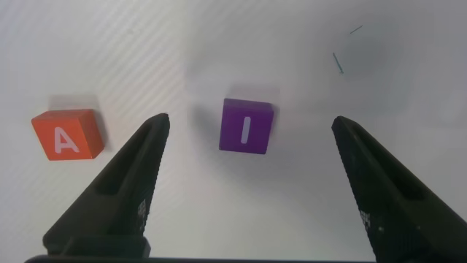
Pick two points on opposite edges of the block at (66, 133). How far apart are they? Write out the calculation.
Physical size: about 3.0 cm
Edge pixels: (66, 110), (68, 159)
Apparent size = sqrt((68 - 66)^2 + (159 - 110)^2) = 49 px
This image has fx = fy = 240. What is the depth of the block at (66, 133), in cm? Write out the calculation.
Distance from the camera = focal length * physical size / apparent size = 240 * 3.0 / 49 = 14.7 cm
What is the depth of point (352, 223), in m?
0.187
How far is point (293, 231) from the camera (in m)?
0.192
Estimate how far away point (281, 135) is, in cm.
15.3
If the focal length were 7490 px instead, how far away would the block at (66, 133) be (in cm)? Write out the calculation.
Distance from the camera = focal length * physical size / apparent size = 7490 * 3.0 / 49 = 458.6 cm
